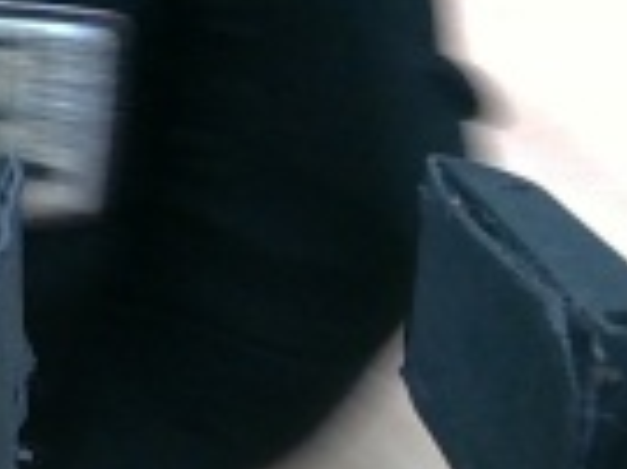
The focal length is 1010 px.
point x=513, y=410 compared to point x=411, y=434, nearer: Point x=513, y=410
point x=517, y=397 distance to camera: 8.4 centimeters
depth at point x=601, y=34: 40.0 centimeters
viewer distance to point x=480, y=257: 9.0 centimeters
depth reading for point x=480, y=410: 9.1 centimeters
